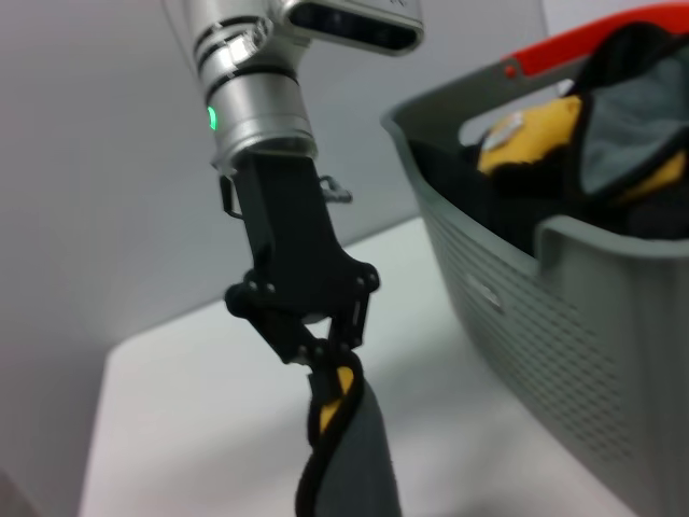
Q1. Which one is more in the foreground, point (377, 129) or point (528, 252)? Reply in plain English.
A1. Point (528, 252) is nearer.

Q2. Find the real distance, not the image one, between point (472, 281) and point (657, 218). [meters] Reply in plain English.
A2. It comes to 0.166 m.

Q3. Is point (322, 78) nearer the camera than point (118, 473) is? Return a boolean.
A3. false

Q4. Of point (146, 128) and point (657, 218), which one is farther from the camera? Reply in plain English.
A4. Point (146, 128) is farther.

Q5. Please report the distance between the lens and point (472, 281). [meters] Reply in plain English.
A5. The depth is 0.435 m.

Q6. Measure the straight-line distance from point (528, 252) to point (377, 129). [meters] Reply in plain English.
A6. Estimated: 0.451 m.

